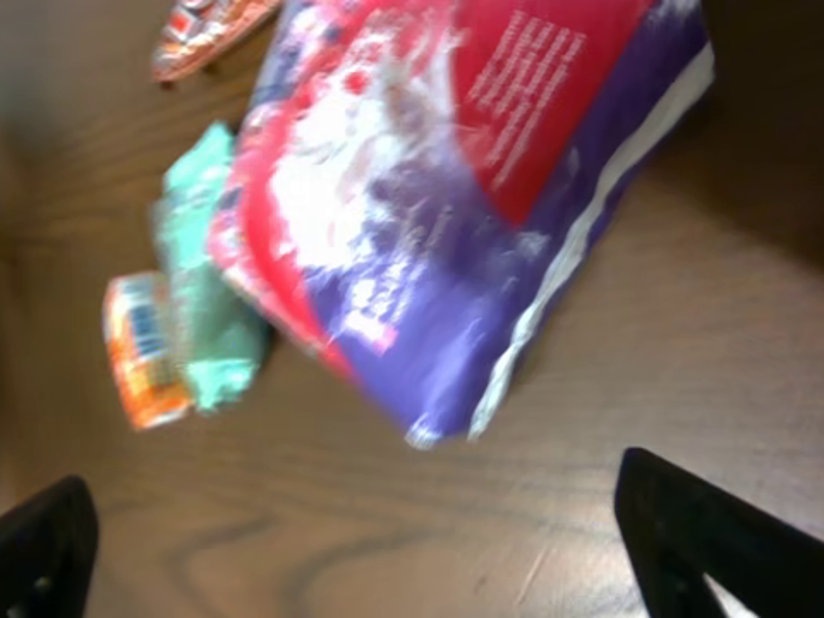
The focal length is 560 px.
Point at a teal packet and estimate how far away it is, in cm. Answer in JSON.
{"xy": [220, 332], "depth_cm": 23.9}
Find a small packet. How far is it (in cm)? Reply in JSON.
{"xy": [157, 397], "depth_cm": 27.0}
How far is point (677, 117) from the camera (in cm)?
14.3
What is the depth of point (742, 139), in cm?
15.3
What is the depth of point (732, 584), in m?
0.071
